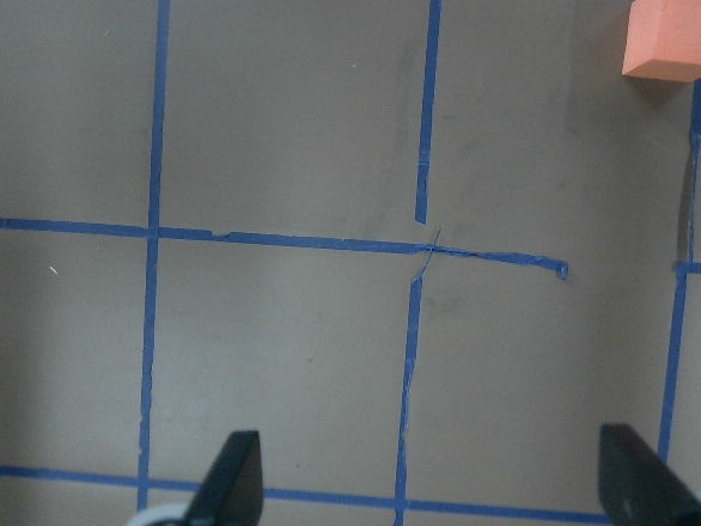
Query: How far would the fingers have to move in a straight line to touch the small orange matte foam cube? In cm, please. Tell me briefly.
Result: About 41.0 cm straight-line.
